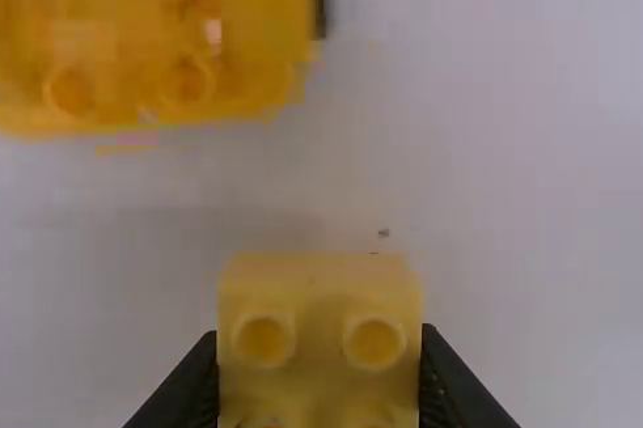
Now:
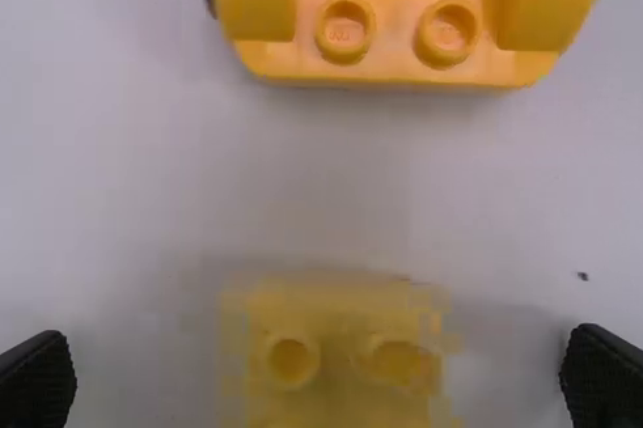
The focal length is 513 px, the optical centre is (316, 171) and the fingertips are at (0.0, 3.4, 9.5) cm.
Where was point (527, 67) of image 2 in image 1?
[270, 92]
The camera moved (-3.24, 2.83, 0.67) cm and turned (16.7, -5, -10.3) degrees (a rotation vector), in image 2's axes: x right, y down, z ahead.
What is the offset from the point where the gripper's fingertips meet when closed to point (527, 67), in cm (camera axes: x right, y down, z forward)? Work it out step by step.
Same point in image 1: (270, 92)
Lens distortion: small
Corrected for the turn = (270, 92) rotated by (-16.7, 5, 10.3) degrees = (316, 239)
Parallax in x = 316 − 527 = -211 px
Pixels from centre = 316 − 316 = 0 px
Depth = (focal length × move right − pixels from centre × move ahead) ÷ parallax = (513 × (-3.24) − 0 × 0.67) ÷ (-211) = (-1662.12 − 0) ÷ (-211) = -1662.12 ÷ (-211) = 7.9 cm
Right of the camera = (x − centre x) × depth ÷ focal length = (527 − 316) × 7.9 ÷ 513 = 3.2 cm
Down from the camera = (y − centre y) × depth ÷ focal length = (67 − 171) × 7.9 ÷ 513 = -1.6 cm
Offset = (right, down, depth) − fingertips = (3.2, -1.6, 7.9) − (0.0, 3.4, 9.5) = (3.2, -5.0, -1.6) cm
Between the fingers? no
